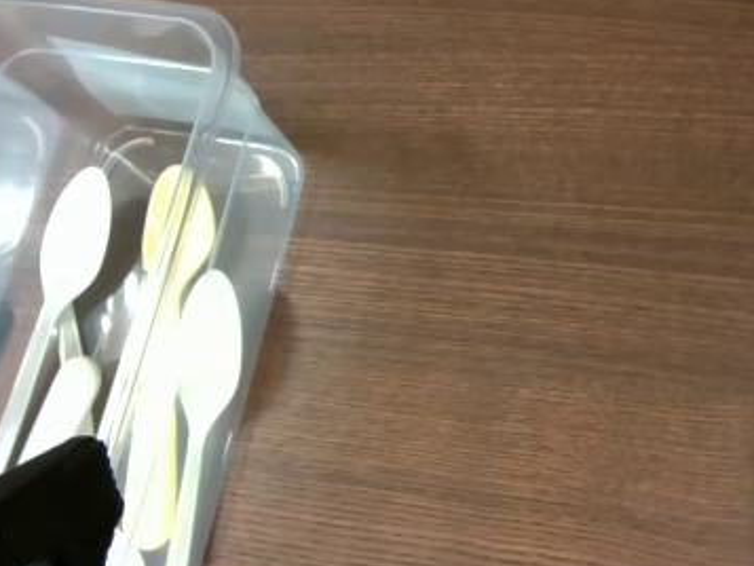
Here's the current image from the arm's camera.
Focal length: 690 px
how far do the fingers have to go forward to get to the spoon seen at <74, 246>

For the fingertips to be even with the spoon seen at <74, 246>, the arm must advance 19.9 cm.

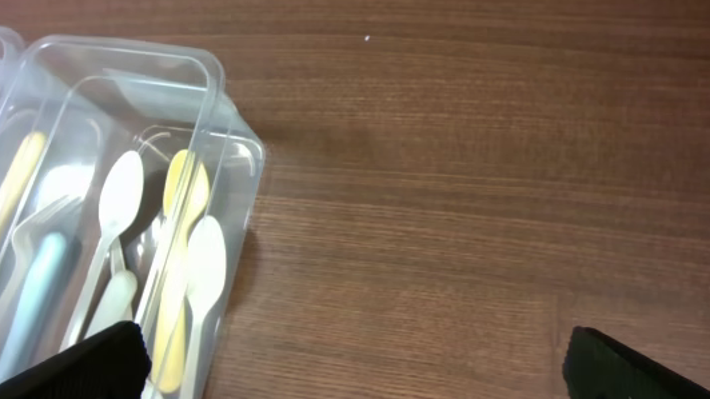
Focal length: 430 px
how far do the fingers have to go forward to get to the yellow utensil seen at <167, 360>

For the fingertips to be even with the yellow utensil seen at <167, 360>, the arm must advance 12.8 cm.

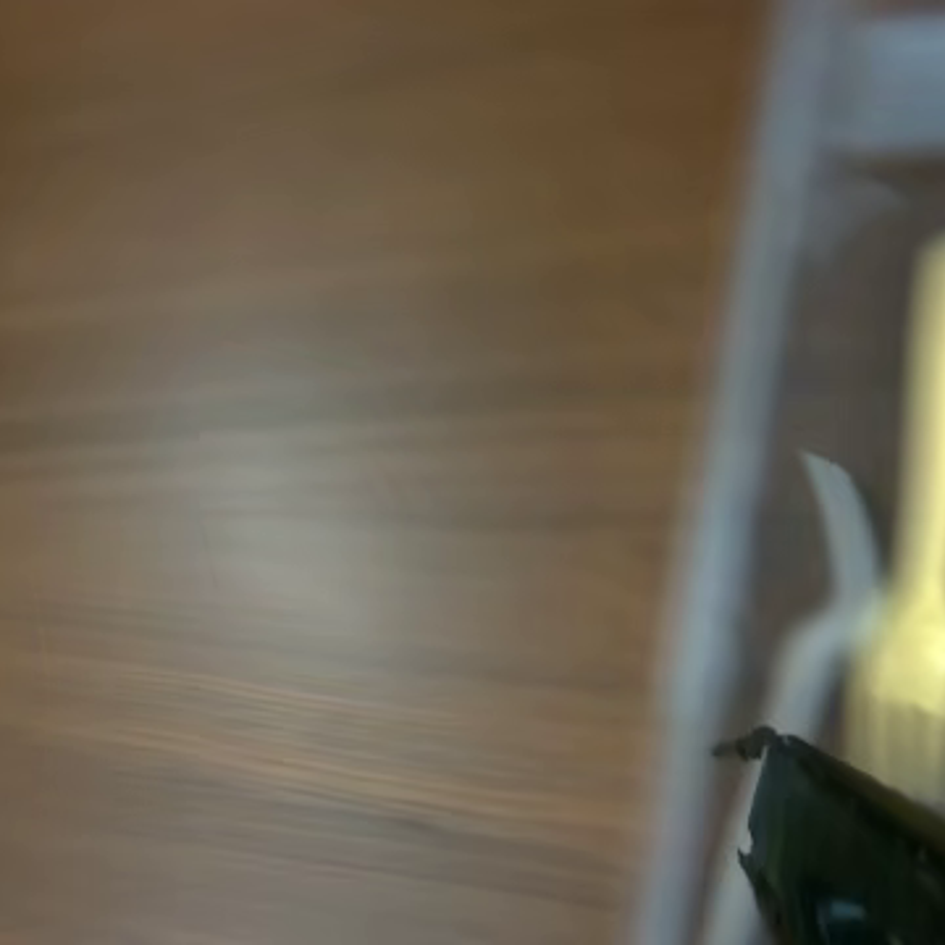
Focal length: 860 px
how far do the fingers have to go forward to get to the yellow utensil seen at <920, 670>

For the fingertips to be even with the yellow utensil seen at <920, 670>, the arm must advance 12.1 cm.

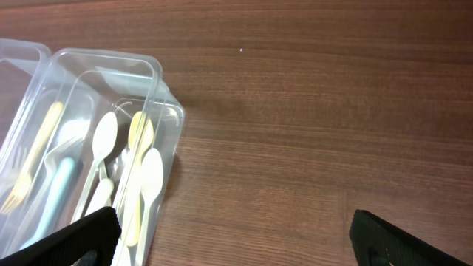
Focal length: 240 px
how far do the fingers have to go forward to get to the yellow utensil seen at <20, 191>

For the fingertips to be even with the yellow utensil seen at <20, 191>, the arm must advance 18.1 cm.

